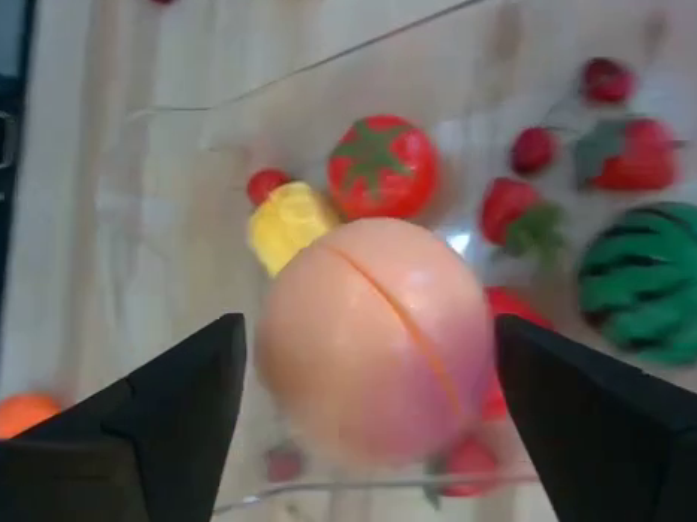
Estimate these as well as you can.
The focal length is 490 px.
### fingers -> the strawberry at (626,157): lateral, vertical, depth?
11.2 cm right, 2.1 cm up, 11.1 cm forward

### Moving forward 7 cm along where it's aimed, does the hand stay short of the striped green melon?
Nope

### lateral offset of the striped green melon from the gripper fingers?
10.5 cm right

